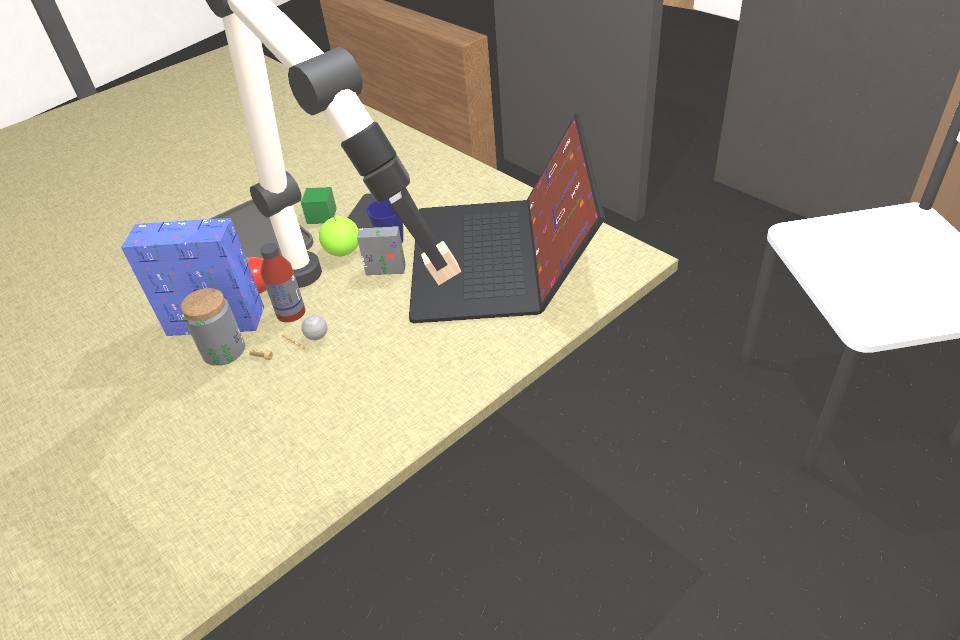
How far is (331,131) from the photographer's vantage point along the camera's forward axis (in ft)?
6.090

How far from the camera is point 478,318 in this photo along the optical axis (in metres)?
1.291

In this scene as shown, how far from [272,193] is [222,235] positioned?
12.6 centimetres

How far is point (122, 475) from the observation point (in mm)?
1102

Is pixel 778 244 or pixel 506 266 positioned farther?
pixel 778 244

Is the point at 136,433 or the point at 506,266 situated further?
the point at 506,266

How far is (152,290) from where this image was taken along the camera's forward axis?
1253 millimetres

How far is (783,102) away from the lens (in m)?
2.394

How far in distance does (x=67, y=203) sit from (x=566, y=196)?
3.874 ft

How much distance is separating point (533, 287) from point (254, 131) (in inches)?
21.35

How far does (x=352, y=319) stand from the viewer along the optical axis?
1.320 meters

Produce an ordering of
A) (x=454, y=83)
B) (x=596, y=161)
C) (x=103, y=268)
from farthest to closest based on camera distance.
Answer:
(x=596, y=161) > (x=454, y=83) > (x=103, y=268)

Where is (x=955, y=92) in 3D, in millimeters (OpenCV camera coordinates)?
(1212, -580, 1861)

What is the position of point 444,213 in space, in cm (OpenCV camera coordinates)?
(-7.4, -22.2, 152.4)

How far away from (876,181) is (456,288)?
1.648 m

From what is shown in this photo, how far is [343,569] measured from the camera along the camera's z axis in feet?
5.606

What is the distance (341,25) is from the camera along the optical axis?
8.620 feet
